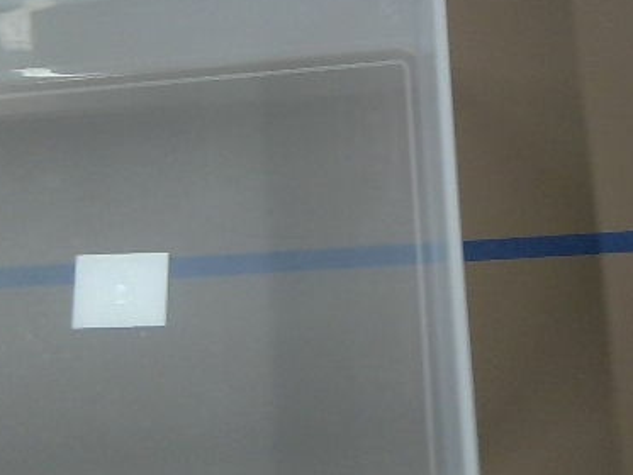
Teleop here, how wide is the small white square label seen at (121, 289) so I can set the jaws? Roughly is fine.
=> 4 cm
